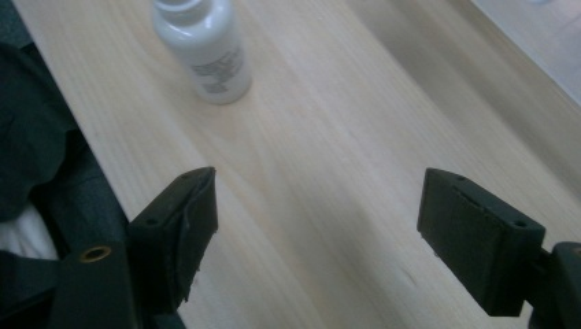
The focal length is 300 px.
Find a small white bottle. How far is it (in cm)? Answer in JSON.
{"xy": [195, 23], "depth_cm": 10.3}
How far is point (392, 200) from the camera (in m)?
0.141
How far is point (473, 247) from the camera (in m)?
0.074
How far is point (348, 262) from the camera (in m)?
0.135
